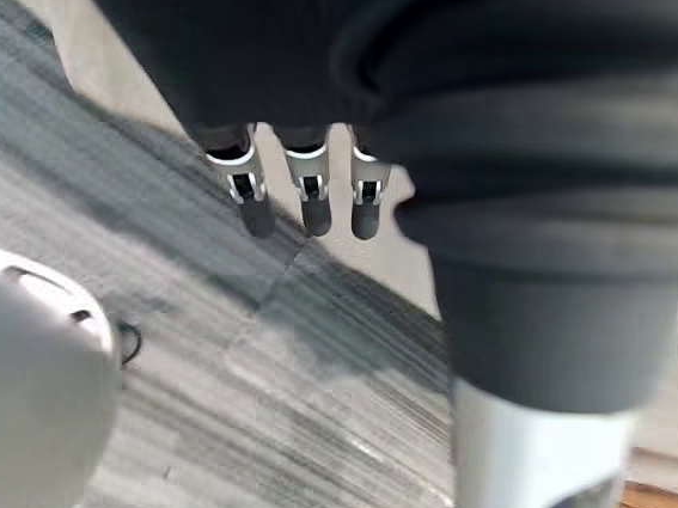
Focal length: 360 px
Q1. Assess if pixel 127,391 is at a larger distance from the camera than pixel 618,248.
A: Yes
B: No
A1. A

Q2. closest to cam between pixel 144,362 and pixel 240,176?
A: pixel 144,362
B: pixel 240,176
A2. B

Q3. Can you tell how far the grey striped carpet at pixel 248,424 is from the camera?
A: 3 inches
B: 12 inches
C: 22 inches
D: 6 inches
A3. C

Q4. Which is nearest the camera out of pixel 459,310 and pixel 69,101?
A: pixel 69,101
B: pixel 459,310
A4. B

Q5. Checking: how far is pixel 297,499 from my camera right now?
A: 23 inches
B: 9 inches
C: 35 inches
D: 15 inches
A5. A

